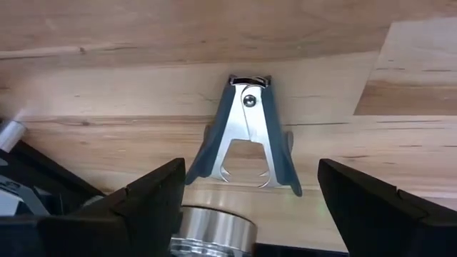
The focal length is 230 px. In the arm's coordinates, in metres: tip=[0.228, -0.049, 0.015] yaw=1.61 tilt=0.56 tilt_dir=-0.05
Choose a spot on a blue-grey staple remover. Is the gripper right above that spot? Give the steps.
Blue-grey staple remover: at (244, 135)
Where the gripper would land: (251, 128)
Error right in the picture ≈ -0.005 m
Error up in the picture ≈ 0.021 m, ignoring height (the point only appears below the landing spot because of the viewpoint)
Picture right, in the arm's axes = (cos(yaw), sin(yaw)) = (cos(1.61), sin(1.61)) = (-0.039, 0.999)
Picture up, in the arm's axes = (-sin(yaw), cos(yaw)) = (-0.999, -0.039)
Move = error right × picture right + error up × picture up = -0.005 × (-0.039, 0.999) + 0.021 × (-0.999, -0.039) = (-0.021, -0.006) m
Goal = tip + move = (0.228, -0.049) + (-0.021, -0.006) = (0.207, -0.055) m
Distance to move = √((-0.021)² + (-0.006)²) = 0.022 m
Lined up (within 0.02 m)? 0.022 ≥ 0.02, so no
